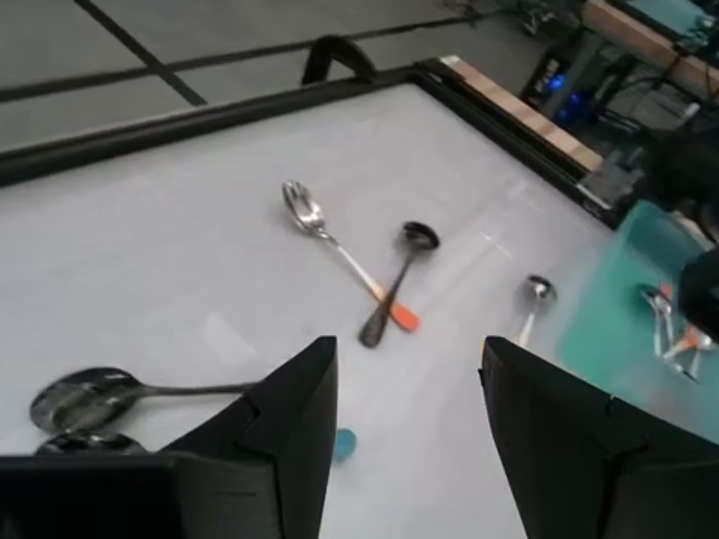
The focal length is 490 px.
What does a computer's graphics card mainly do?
It processes and produces the images shown on the screen.
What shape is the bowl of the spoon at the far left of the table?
Oval
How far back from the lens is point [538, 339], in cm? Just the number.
43.5
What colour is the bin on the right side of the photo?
The bin is teal green.
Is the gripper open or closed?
The gripper is open.
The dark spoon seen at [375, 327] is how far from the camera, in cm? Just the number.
37.8
